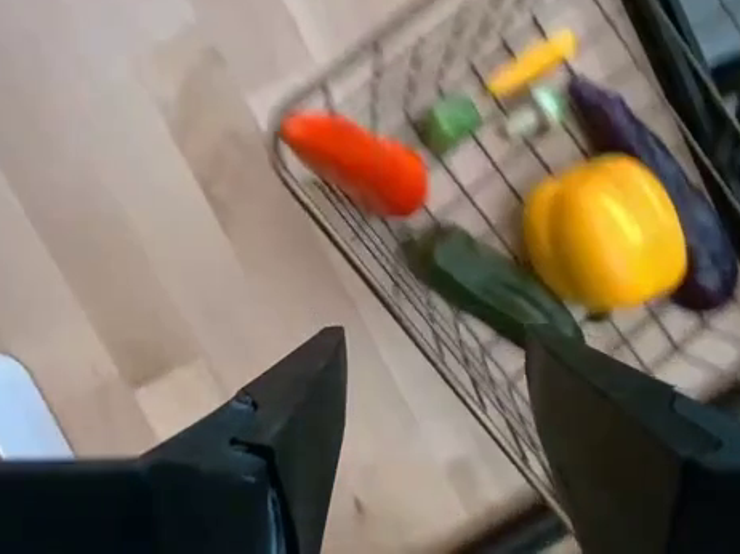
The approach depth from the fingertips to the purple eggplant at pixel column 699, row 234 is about 19.0 centimetres.
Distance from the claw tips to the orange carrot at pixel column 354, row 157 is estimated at 12.1 centimetres.
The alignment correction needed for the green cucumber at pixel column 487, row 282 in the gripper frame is 5.2 centimetres to the right and 5.8 centimetres down.
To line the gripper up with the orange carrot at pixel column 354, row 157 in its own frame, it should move 2.1 centimetres to the left and 2.3 centimetres up.
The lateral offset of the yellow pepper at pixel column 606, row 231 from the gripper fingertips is 10.4 centimetres to the right.
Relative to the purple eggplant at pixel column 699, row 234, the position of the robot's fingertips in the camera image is lower.
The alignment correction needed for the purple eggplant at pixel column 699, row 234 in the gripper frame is 17.4 centimetres to the right and 3.1 centimetres down.
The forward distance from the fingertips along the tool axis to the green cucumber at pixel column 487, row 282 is 18.2 centimetres.
